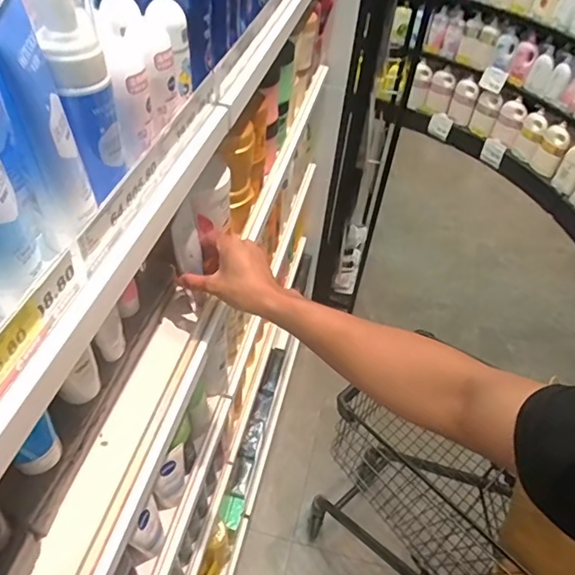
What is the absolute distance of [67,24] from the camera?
0.332 meters

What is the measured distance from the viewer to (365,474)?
132.8 cm

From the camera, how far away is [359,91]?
162.2cm

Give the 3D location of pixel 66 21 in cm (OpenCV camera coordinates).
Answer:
(-14.2, -17.0, 33.1)

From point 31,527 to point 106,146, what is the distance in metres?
0.394

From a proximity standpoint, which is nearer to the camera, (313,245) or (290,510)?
(290,510)

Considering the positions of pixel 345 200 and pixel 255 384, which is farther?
pixel 345 200

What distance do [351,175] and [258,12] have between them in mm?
1212

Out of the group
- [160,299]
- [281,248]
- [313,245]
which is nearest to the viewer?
[160,299]

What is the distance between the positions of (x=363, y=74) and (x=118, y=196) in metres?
1.377

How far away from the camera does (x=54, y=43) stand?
33.0 centimetres

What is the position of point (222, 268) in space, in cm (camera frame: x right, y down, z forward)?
(-8.8, -2.4, 67.2)

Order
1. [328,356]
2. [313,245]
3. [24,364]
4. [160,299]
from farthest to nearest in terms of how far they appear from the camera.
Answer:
[313,245] > [160,299] > [328,356] > [24,364]

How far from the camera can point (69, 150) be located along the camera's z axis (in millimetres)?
338

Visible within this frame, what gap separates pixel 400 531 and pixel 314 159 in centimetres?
121.8

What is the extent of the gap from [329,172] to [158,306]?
48.66 inches

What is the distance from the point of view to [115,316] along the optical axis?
0.635 meters

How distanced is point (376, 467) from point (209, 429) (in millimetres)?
540

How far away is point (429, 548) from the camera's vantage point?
47.81 inches

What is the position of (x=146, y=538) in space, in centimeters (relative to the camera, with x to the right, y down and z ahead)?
(-22.1, 39.3, 76.3)

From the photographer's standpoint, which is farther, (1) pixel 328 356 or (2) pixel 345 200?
(2) pixel 345 200

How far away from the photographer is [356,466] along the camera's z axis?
1.344m

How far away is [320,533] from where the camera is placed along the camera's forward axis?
180.4 centimetres
